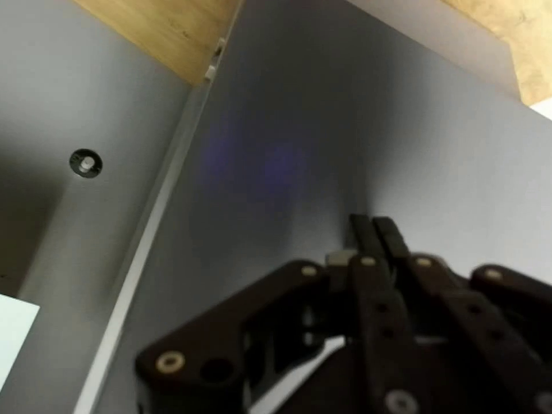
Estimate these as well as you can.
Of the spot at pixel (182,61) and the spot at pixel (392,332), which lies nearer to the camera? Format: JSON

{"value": "spot at pixel (392,332)"}

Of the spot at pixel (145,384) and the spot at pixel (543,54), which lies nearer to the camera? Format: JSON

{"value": "spot at pixel (145,384)"}

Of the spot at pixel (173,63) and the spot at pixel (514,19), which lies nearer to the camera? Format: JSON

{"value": "spot at pixel (514,19)"}

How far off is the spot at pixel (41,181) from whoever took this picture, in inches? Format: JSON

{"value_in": 37.6}

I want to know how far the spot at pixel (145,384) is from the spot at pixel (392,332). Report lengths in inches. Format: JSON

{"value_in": 2.1}

